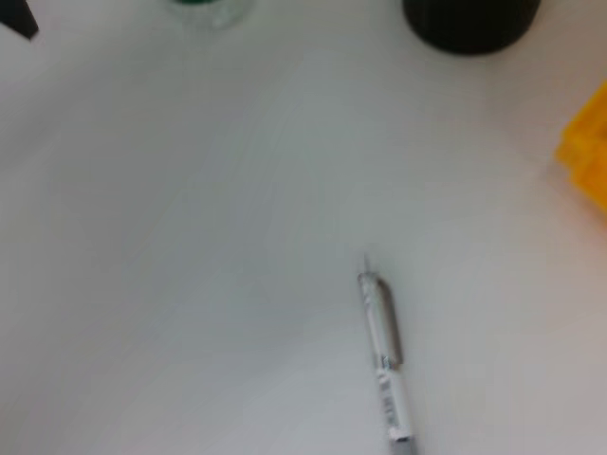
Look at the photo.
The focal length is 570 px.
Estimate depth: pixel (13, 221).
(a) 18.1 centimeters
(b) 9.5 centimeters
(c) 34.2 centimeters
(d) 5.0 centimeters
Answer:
(c)
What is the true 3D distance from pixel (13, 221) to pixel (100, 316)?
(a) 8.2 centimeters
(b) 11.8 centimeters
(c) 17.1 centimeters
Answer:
(a)
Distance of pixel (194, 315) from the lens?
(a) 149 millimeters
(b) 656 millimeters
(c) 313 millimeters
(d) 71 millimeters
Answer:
(c)
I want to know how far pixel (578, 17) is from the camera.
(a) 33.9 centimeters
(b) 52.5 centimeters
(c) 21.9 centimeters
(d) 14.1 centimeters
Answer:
(a)
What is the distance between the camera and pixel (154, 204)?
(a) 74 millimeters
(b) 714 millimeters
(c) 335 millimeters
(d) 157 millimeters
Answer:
(c)
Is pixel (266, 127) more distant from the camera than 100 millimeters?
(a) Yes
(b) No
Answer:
(a)
